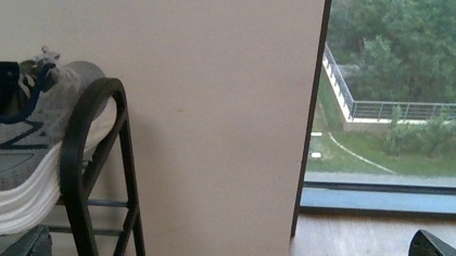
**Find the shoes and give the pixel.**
(0, 155)

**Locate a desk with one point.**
I don't see any desk in this image.

